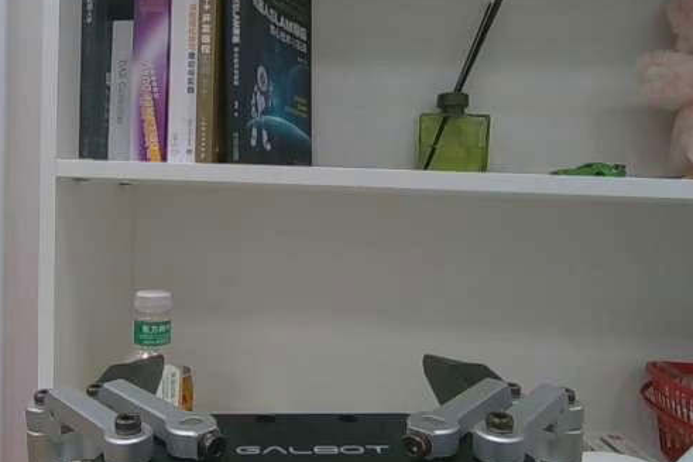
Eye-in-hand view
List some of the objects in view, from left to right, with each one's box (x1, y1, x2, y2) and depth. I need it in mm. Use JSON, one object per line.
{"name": "book", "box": [107, 21, 133, 160], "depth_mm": 652}
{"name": "clear plastic bottle", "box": [133, 290, 172, 359], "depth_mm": 606}

